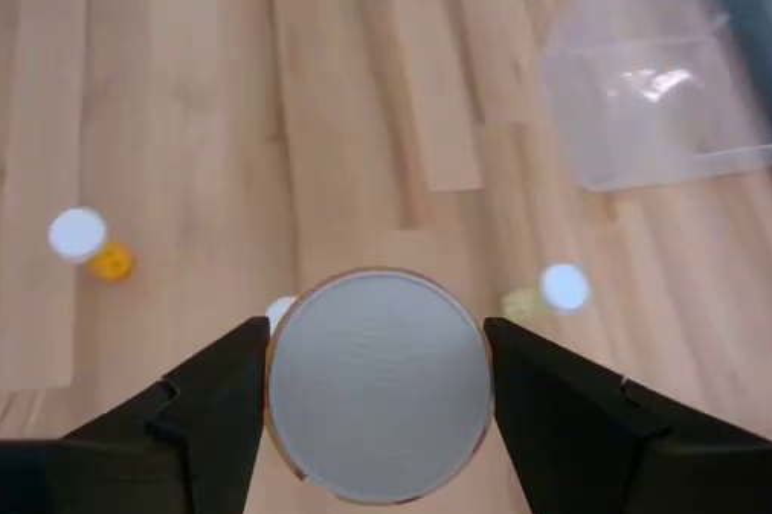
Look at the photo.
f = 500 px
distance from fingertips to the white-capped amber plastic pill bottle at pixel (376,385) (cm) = 1.4
